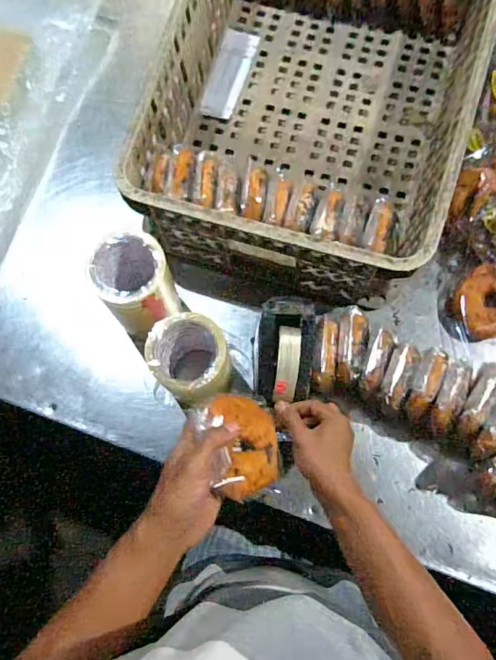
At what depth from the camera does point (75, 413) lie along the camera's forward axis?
0.657 metres

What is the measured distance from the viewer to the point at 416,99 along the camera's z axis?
0.806 m

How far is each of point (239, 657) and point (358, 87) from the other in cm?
83.5

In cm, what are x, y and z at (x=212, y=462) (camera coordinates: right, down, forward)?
(-3.3, 12.4, 39.3)

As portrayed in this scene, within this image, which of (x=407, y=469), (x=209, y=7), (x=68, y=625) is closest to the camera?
(x=68, y=625)

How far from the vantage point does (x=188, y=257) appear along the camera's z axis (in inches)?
29.00

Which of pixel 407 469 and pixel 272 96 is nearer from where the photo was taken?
pixel 407 469

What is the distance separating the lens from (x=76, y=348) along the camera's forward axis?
70.6cm

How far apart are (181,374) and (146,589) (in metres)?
0.355

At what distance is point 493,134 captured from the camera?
2.453ft

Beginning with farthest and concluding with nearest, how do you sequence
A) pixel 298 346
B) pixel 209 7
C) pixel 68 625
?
pixel 209 7 > pixel 298 346 > pixel 68 625

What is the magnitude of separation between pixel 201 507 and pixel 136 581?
0.083 metres

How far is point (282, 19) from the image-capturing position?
2.835 feet

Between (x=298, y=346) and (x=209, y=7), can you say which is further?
(x=209, y=7)

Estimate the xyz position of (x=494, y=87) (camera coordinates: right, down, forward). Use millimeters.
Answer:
(352, -334, 724)

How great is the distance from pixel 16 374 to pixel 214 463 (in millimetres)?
432

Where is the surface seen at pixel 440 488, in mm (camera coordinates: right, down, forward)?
(267, 225, 598)

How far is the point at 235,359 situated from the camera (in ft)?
2.209

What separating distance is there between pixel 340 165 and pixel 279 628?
677 millimetres

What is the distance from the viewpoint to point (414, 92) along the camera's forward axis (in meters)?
0.811

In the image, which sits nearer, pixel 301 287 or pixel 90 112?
pixel 301 287

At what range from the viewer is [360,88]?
817 millimetres

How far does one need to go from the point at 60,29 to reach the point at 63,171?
0.763 ft
